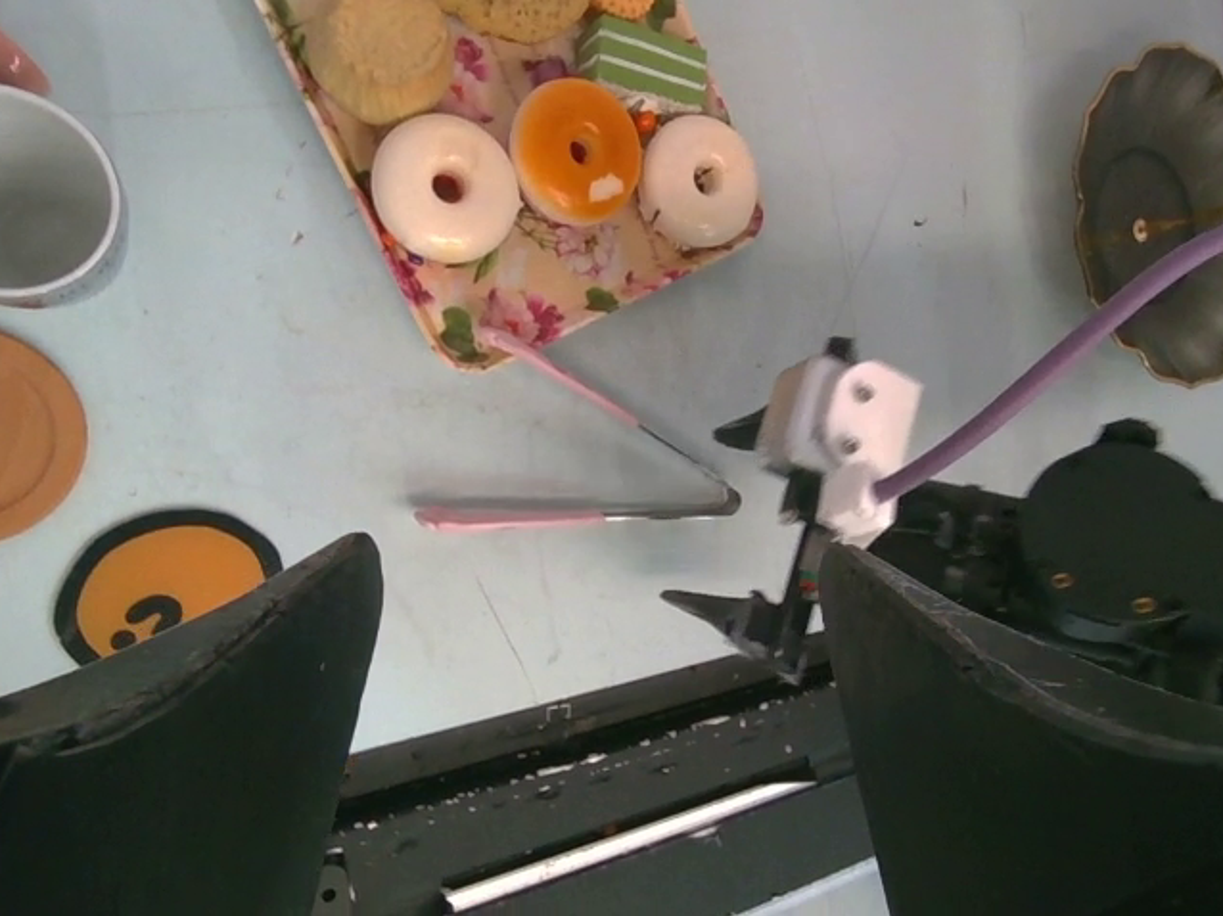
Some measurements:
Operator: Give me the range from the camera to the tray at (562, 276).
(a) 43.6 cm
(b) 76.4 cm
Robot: (a)
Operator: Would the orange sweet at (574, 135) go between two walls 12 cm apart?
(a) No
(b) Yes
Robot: (b)
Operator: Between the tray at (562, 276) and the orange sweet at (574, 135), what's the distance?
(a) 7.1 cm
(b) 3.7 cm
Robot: (a)
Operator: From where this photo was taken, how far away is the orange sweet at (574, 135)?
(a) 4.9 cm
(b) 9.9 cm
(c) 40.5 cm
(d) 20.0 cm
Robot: (c)
